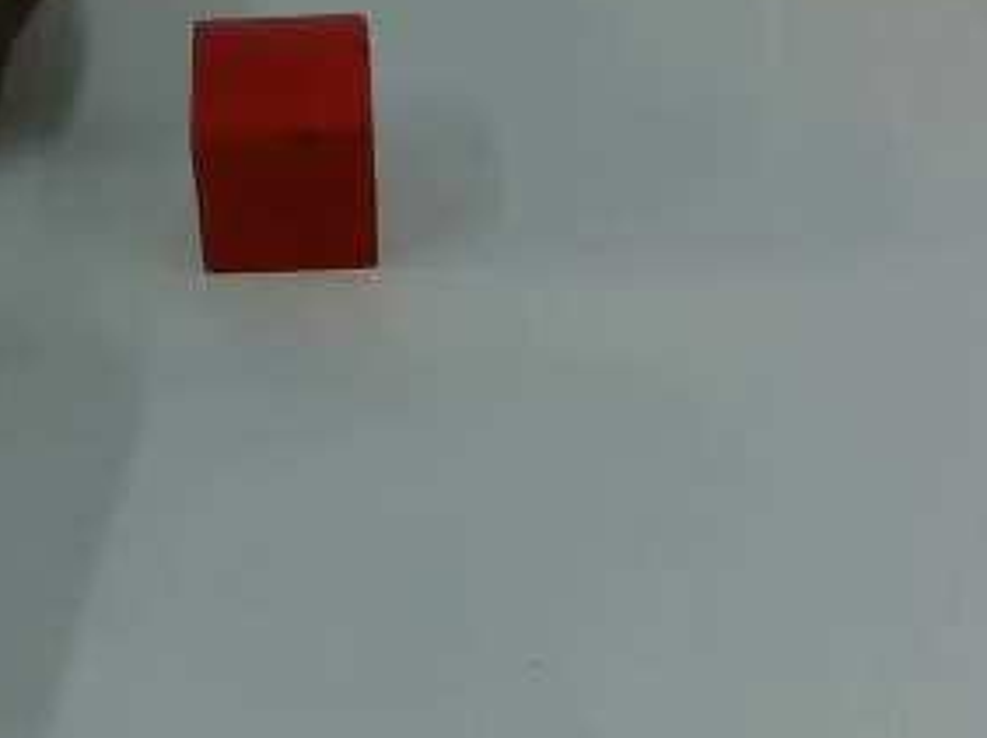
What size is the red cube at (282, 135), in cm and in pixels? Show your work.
Physical size ≈ 6.7 cm
Edge pixels: (279, 19), (287, 271)
Size in pixels = √((287 - 279)² + (271 - 19)²) = 252 px
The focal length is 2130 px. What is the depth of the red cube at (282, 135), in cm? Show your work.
Depth = focal length · physical size / size in pixels = 2130 · 6.7 / 252 = 56.6 cm
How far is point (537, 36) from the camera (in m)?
0.655
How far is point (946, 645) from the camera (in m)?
0.496
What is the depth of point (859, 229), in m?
0.590
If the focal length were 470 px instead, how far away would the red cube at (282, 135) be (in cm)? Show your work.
Depth = focal length · physical size / size in pixels = 470 · 6.7 / 252 = 12.5 cm
